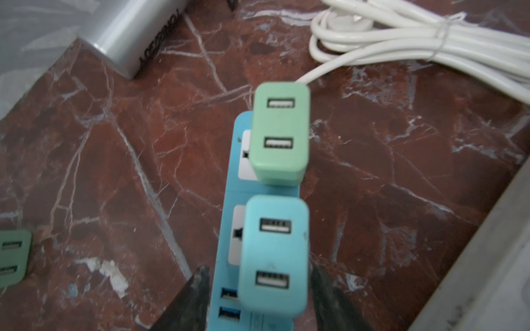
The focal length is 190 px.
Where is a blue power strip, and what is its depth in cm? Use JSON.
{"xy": [238, 320], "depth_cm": 10.8}
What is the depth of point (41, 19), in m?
0.250
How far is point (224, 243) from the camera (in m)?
0.117
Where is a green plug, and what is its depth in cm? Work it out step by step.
Pixel: (278, 152)
Opposite edges: (251, 131), (308, 135)
Size in pixels = √((308 − 251)² + (135 − 131)²) = 57 px
Physical size ≈ 2.5 cm
Distance = focal length × physical size ÷ size in pixels = 190 × 2.5 ÷ 57 = 8.3 cm
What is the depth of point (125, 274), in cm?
15.1
